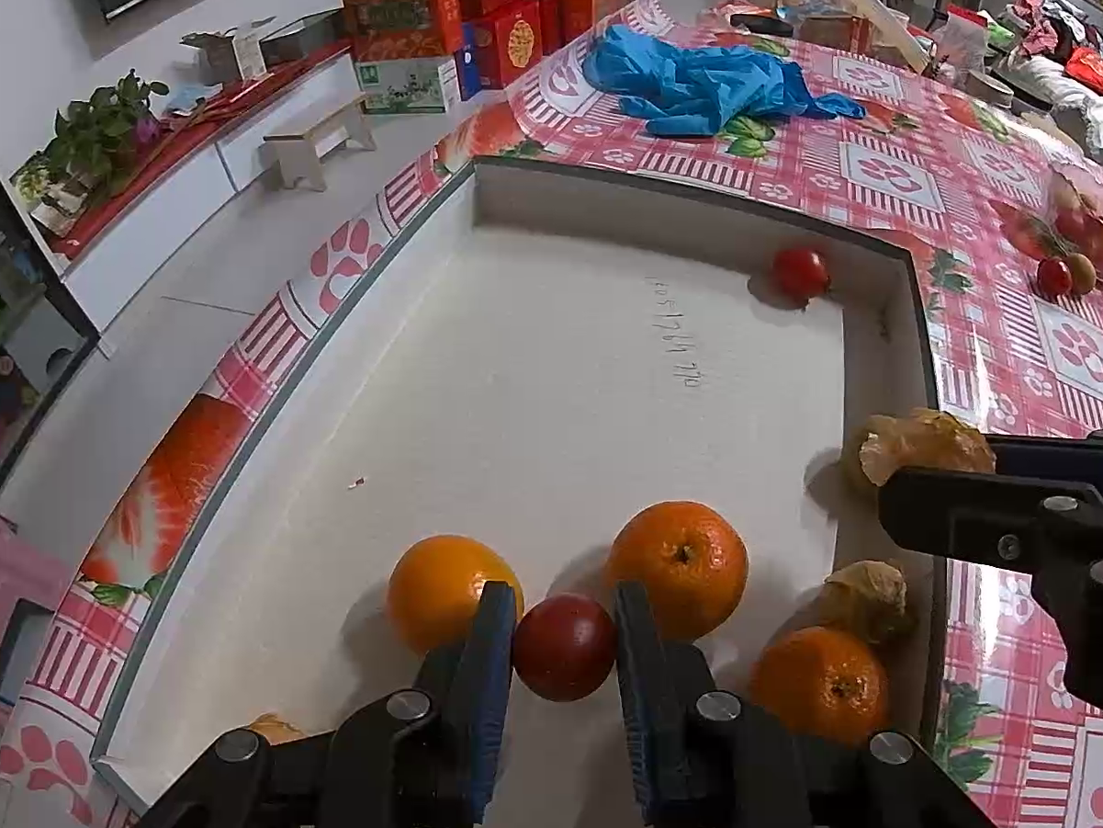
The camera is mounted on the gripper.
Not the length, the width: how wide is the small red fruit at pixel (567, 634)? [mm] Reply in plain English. A grasp on the small red fruit at pixel (567, 634) requires a jaw opening of about 22mm.
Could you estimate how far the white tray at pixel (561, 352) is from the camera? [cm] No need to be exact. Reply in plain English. Relative to the camera, the white tray at pixel (561, 352) sits at a depth of 22cm.
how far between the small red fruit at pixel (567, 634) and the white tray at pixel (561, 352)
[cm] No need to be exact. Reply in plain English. Between the small red fruit at pixel (567, 634) and the white tray at pixel (561, 352), the distance is 13cm.
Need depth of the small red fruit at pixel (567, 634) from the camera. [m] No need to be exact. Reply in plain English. Along the camera's viewing axis, the small red fruit at pixel (567, 634) is 0.11m out.
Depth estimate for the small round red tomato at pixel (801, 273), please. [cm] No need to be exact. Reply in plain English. From where the picture was taken, the small round red tomato at pixel (801, 273) is about 22cm away.
